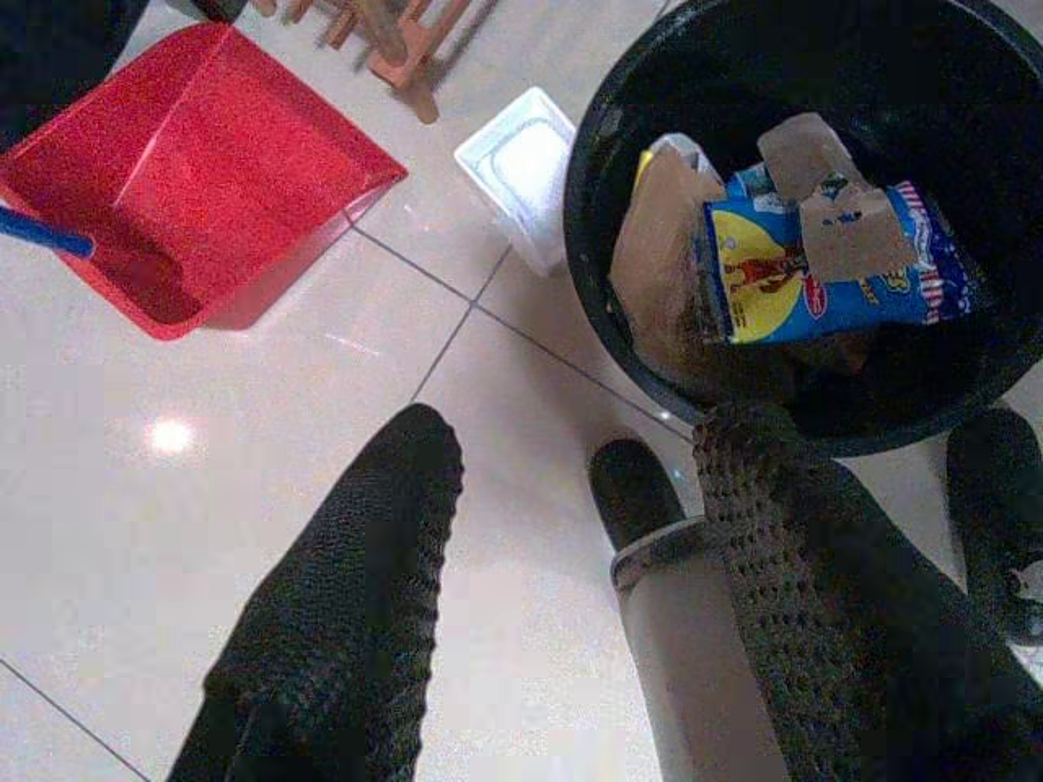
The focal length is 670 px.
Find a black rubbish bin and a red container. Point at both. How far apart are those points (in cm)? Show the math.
Black rubbish bin: pixel (929, 85), depth: about 40.3 cm
Red container: pixel (207, 171), depth: about 65.5 cm
Gap across the image: about 56.5 cm
Depth gap = 65.5 - 40.3 = 25.2 cm
Straight-line distance = sqrt(gap across the image^2 + depth gap^2) = sqrt(56.5^2 + 25.2^2) = 61.9 cm
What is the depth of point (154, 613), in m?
0.646
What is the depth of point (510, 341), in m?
0.611
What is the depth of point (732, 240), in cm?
45.6
